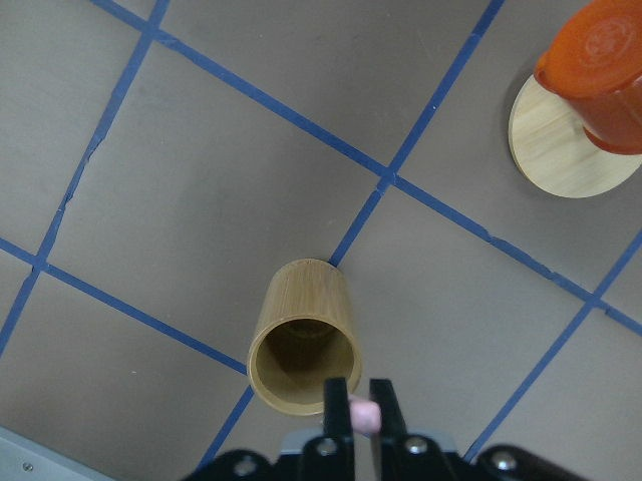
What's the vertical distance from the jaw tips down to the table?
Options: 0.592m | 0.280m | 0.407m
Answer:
0.280m
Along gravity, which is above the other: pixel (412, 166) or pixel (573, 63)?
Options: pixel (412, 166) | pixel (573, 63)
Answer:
pixel (573, 63)
